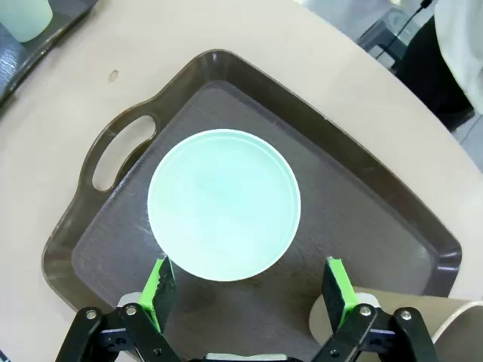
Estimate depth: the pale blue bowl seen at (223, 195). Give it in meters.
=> 0.205 m
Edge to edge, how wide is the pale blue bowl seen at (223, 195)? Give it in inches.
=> 4.4 in
